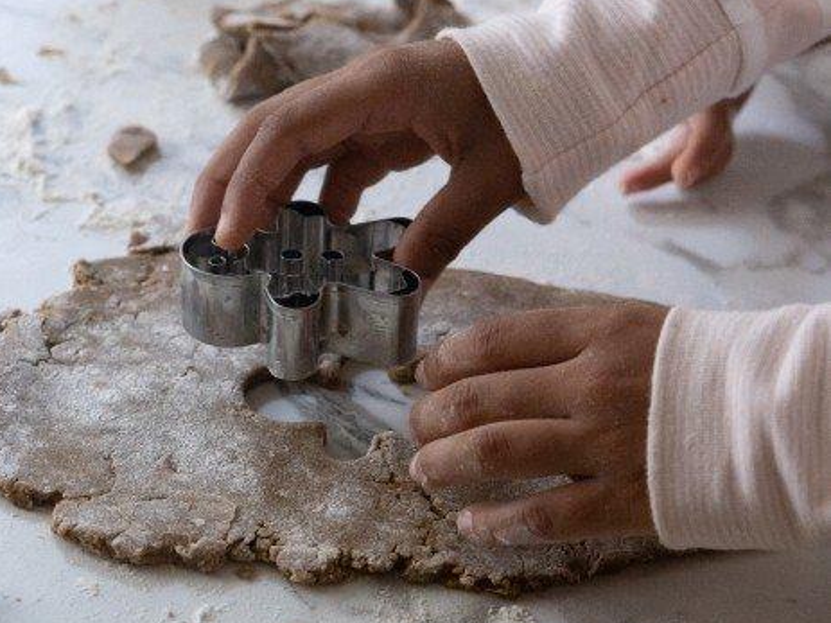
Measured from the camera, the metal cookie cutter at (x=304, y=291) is 0.64 m away.
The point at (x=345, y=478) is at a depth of 0.63 m.
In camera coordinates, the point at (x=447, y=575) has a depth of 0.61 m.
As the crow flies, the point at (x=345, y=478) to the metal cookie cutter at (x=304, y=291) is 0.06 m.
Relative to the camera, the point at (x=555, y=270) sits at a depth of 0.75 m.
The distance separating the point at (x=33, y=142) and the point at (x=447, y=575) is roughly 0.29 m.
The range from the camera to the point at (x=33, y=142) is 0.80 m.
